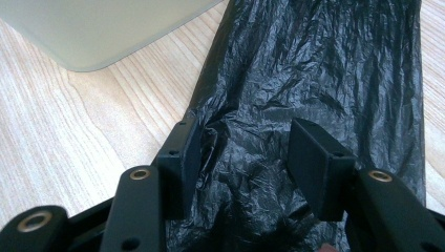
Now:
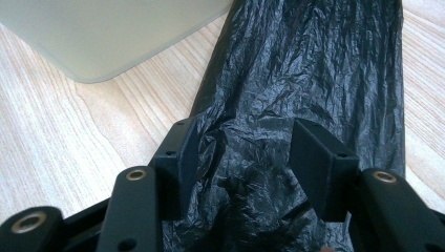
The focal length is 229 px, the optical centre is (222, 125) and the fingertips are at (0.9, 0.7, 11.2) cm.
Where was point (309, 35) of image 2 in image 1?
[318, 20]
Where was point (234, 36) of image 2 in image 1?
[237, 21]
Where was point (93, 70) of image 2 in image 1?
[87, 59]
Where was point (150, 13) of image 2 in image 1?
out of view
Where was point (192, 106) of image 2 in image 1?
[192, 96]
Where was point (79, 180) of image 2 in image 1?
[70, 174]
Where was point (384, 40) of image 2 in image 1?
[400, 24]
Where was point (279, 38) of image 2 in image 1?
[285, 24]
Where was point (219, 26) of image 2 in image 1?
[221, 11]
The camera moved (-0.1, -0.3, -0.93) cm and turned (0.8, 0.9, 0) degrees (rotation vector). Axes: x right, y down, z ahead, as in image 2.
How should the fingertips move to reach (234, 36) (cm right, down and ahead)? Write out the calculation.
In image 1: (237, 21)
Lens distortion: small
Without the rotation = (237, 21) rotated by (-0.8, -0.9, 0) degrees = (233, 25)
Disparity in y = 25 - 36 = -11 px
Pixels from centre = 25 - 125 = -100 px
Depth = (focal length × move down - pixels from centre × move ahead) / disparity = (229 × (-0.3) - (-100) × (-0.93)) / (-11) = (-68.7 - 93) / (-11) = -161.7 / (-11) = 14.7 cm
Right of the camera = (x - centre x) × depth / focal length = (234 - 222) × 14.7 / 229 = 0.8 cm
Down from the camera = (y - centre y) × depth / focal length = (36 - 125) × 14.7 / 229 = -5.7 cm
From the fingertips = (right, down, depth) - fingertips = (0.8, -5.7, 14.7) - (0.9, 0.7, 11.2) = (-0.1, -6.4, 3.5) cm
Is that point where the fingertips would close? no
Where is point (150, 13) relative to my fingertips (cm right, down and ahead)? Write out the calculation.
In image 1: out of view, so can't triangulate
Depth ≈ 12.9 cm
Right of the camera = (x - centre x) × depth / focal length = (150 - 222) × 12.9 / 229 = -4.1 cm
Down from the camera = (y - centre y) × depth / focal length = (13 - 125) × 12.9 / 229 = -6.3 cm
From the fingertips = (right, down, depth) - fingertips = (-4.1, -6.3, 12.9) - (0.9, 0.7, 11.2) = (-5.0, -7.0, 1.7) cm
Is that point where the fingertips would close? no
